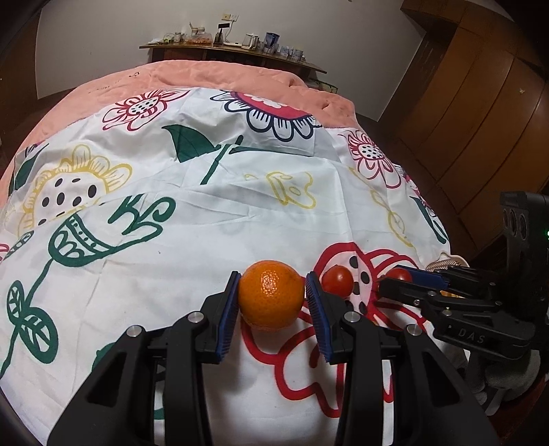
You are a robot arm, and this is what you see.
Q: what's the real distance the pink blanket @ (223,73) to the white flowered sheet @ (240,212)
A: 28.8 in
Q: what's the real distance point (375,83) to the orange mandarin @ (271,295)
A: 134.6 in
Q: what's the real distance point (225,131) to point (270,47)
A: 86.8 in
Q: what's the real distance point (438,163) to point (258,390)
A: 84.9 in
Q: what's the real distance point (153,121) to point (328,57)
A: 108.6 in
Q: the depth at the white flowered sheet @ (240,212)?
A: 7.4 in
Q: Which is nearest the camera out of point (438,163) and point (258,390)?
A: point (258,390)
